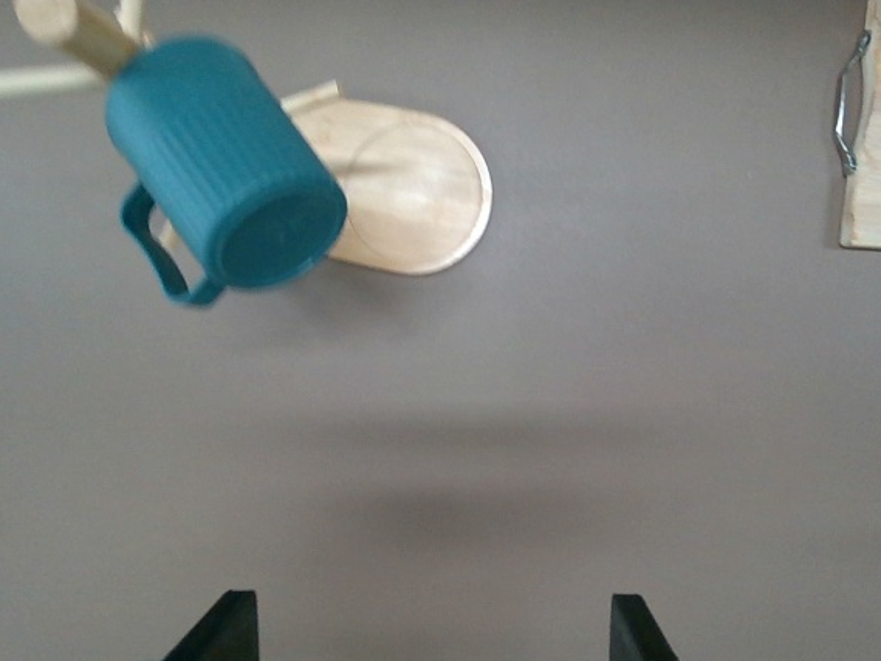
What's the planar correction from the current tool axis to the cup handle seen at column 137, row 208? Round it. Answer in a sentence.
You'd move 7 in left and 6 in up.
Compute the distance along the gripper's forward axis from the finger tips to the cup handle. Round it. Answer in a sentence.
The cup handle is 7 in ahead.
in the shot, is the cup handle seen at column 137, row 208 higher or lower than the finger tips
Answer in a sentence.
In the shot, the cup handle seen at column 137, row 208 appears higher than the finger tips.
